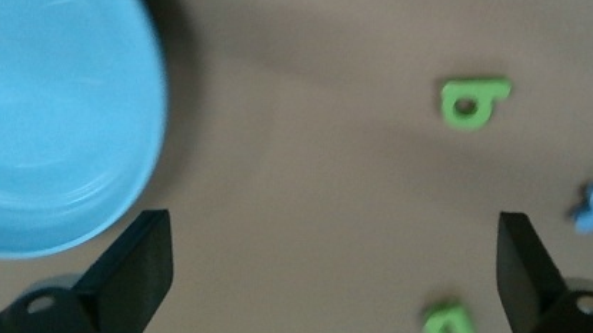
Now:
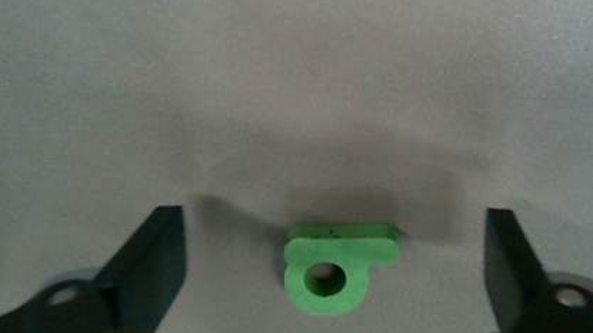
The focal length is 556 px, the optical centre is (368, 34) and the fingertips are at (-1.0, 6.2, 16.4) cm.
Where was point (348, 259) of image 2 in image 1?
[479, 96]
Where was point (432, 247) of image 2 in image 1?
[531, 91]
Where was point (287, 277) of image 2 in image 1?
[443, 106]
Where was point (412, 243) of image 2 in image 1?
[519, 87]
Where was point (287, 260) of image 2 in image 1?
[443, 97]
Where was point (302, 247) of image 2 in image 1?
[451, 90]
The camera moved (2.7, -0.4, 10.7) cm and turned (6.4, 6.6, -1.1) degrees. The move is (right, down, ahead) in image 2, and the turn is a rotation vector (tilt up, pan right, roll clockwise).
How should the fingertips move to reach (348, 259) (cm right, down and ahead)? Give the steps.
Same point in image 1: (479, 96)
Lens distortion: small
Without the rotation = (479, 96) rotated by (-6.4, -6.6, 1.1) degrees = (413, 160)
Disparity in y = 160 − 259 = -99 px
Pixels from centre = 160 − 34 = 126 px
Depth = (focal length × move down − pixels from centre × move ahead) ÷ disparity = (556 × (-0.4) − 126 × 10.7) ÷ (-99) = (-222.4 − 1348.2) ÷ (-99) = -1570.6 ÷ (-99) = 15.9 cm
Right of the camera = (x − centre x) × depth ÷ focal length = (348 − 368) × 15.9 ÷ 556 = -0.6 cm
Down from the camera = (y − centre y) × depth ÷ focal length = (259 − 34) × 15.9 ÷ 556 = 6.4 cm
Offset = (right, down, depth) − fingertips = (-0.6, 6.4, 15.9) − (-1.0, 6.2, 16.4) = (0.4, 0.2, -0.5) cm
Would closing now pinch that exact spot? yes
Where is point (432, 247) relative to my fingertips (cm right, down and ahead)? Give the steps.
Same point in image 1: (531, 91)
Lens distortion: small
Without the rotation = (531, 91) rotated by (-6.4, -6.6, 1.1) degrees = (464, 155)
Disparity in y = 155 − 247 = -92 px
Pixels from centre = 155 − 34 = 121 px
Depth = (focal length × move down − pixels from centre × move ahead) ÷ disparity = (556 × (-0.4) − 121 × 10.7) ÷ (-92) = (-222.4 − 1294.7) ÷ (-92) = -1517.1 ÷ (-92) = 16.5 cm
Right of the camera = (x − centre x) × depth ÷ focal length = (432 − 368) × 16.5 ÷ 556 = 1.9 cm
Down from the camera = (y − centre y) × depth ÷ focal length = (247 − 34) × 16.5 ÷ 556 = 6.3 cm
Offset = (right, down, depth) − fingertips = (1.9, 6.3, 16.5) − (-1.0, 6.2, 16.4) = (2.9, 0.1, 0.1) cm
Would closing now pinch that exact spot? maybe
